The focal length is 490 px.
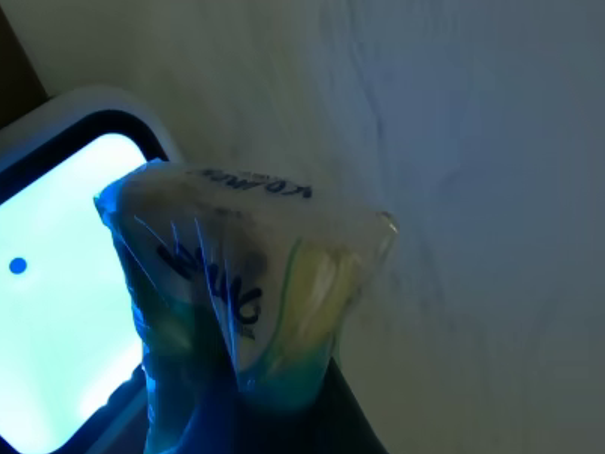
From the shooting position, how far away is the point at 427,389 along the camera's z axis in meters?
0.231

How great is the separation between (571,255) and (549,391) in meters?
0.066

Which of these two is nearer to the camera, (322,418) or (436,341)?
(322,418)

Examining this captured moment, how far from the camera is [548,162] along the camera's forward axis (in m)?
0.165

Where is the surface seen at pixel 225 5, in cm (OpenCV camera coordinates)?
(-2.7, -7.9, 17.0)

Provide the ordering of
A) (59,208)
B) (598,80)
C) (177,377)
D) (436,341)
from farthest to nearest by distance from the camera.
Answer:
(436,341)
(598,80)
(59,208)
(177,377)

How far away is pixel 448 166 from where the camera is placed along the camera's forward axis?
0.578ft

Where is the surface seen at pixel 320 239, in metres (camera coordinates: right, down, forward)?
(0.002, 0.002, 0.071)

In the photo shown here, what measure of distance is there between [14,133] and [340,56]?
0.106 meters

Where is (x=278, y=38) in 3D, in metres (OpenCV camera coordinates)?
(-0.009, -0.066, 0.170)

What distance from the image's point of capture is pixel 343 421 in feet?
0.220

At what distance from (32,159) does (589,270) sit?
181 mm

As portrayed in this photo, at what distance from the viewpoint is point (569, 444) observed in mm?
221

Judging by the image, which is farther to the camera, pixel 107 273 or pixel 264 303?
pixel 107 273

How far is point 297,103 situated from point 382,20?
1.62 inches

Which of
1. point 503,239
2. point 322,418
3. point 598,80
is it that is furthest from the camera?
point 503,239

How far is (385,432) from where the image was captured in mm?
254

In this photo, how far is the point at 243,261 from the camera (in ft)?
0.235

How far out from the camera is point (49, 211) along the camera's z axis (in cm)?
11.5

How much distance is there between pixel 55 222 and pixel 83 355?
37mm

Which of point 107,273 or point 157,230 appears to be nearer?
point 157,230

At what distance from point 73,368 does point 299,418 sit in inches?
3.04

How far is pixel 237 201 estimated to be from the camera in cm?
7.4
